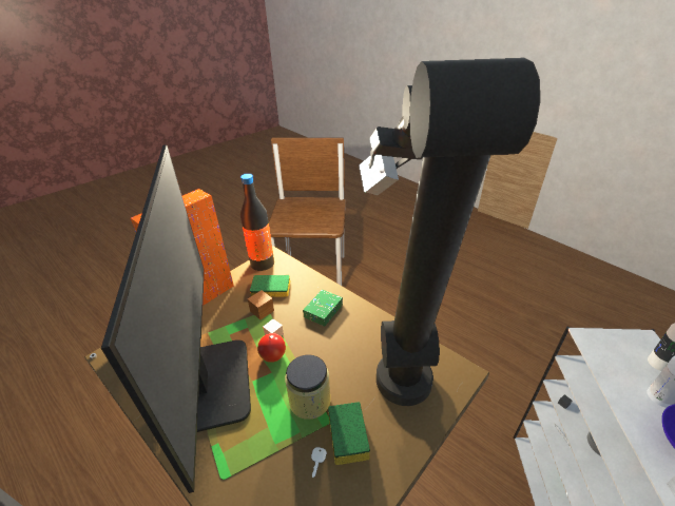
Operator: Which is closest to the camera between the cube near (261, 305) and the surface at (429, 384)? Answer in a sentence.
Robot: The surface at (429, 384) is nearer the lens.
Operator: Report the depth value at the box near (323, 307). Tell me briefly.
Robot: 102.7 cm.
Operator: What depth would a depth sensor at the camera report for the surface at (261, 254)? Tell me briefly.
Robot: Looks like 116.4 cm.
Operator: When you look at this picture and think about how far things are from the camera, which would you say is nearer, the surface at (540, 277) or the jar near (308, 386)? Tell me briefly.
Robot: Closer: the jar near (308, 386)
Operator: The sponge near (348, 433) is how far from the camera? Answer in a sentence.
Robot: The camera is 74.3 cm from the sponge near (348, 433).
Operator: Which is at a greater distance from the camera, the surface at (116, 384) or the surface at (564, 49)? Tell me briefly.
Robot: Farther: the surface at (564, 49)
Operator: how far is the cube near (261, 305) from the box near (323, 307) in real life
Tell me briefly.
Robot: About 16.3 cm.
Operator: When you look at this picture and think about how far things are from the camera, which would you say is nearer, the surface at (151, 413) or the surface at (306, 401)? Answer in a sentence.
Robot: The surface at (151, 413) is closer.
